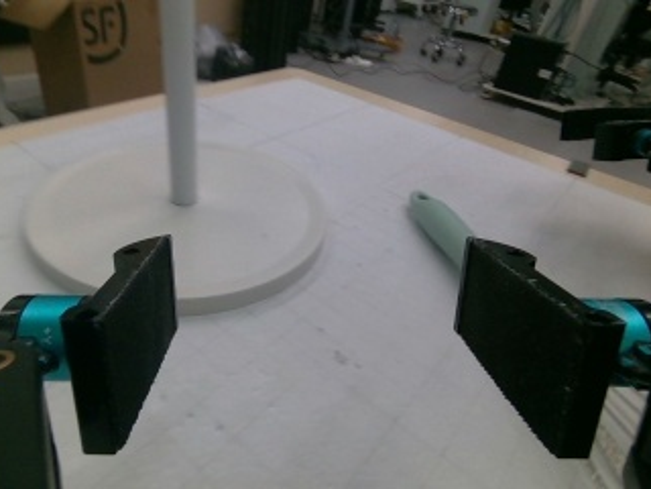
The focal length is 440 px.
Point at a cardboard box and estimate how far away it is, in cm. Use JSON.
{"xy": [96, 47], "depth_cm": 162.6}
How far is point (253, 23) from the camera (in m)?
2.952
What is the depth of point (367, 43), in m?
3.551
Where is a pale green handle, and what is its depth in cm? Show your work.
Position in the image: (444, 227)
Endpoints: (429, 237), (454, 214)
Size in pixels = sqrt((454 - 429)^2 + (237 - 214)^2) = 34 px
Physical size ≈ 2.4 cm
Distance = focal length * physical size / size in pixels = 440 * 2.4 / 34 = 31.1 cm
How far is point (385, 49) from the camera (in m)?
3.615
